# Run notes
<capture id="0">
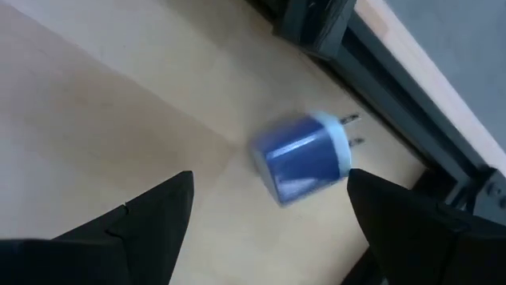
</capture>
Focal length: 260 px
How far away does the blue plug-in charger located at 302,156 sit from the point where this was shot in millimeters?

104 mm

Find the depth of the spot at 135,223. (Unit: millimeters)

64 mm

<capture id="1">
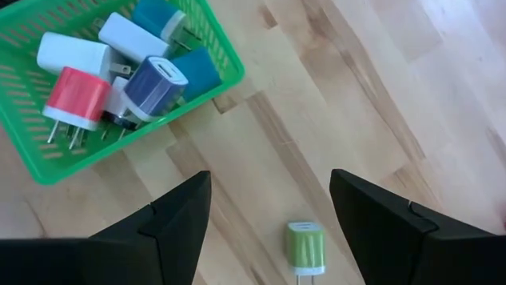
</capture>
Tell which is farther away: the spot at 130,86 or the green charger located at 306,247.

the green charger located at 306,247

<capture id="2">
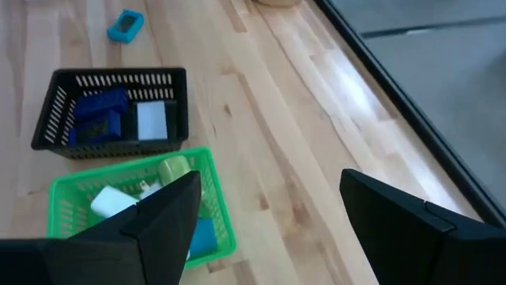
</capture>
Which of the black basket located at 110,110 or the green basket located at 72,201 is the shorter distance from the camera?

the green basket

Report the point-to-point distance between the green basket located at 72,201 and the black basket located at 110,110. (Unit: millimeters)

113 mm

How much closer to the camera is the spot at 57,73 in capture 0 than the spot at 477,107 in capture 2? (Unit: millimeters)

1721 mm

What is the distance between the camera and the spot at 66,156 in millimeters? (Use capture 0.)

103 mm

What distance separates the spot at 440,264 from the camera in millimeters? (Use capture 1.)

54 mm

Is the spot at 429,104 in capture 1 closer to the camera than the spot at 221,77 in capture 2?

yes

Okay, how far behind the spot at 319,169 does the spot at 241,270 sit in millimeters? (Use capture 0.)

40 mm

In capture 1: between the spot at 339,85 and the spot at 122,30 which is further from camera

the spot at 339,85

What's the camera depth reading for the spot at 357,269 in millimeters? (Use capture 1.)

238 mm

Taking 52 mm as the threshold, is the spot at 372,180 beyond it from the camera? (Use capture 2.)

yes

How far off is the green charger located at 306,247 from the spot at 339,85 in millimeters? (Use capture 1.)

145 mm

